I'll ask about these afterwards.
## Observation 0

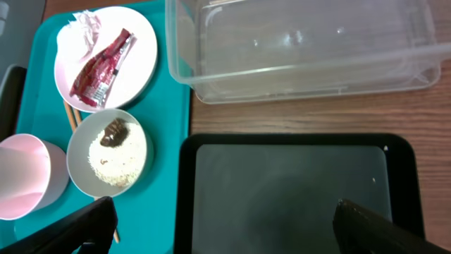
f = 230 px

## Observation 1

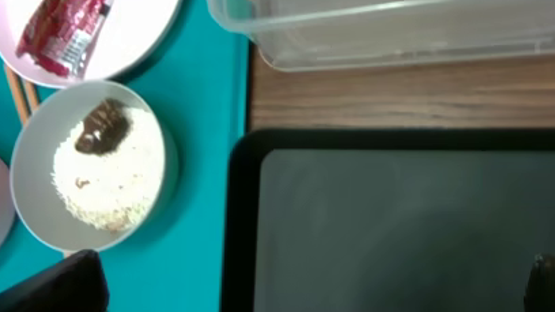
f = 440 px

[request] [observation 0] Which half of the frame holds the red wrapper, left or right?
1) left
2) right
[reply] 1
